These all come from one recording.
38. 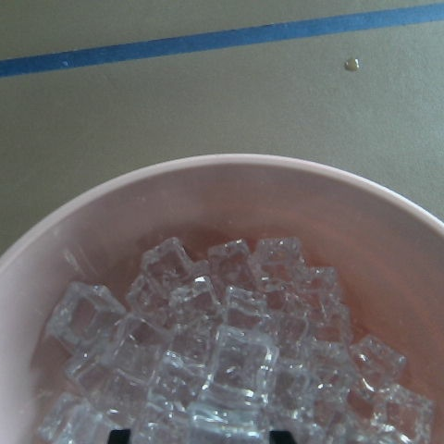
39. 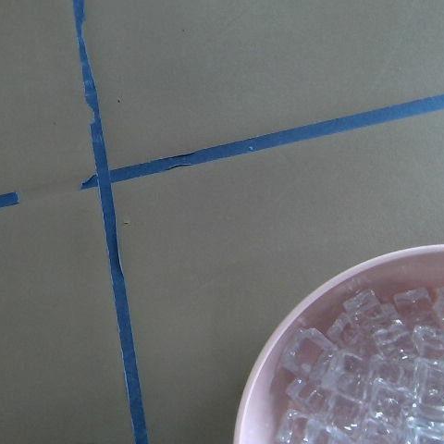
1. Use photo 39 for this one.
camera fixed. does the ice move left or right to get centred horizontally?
left
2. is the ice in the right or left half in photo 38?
left
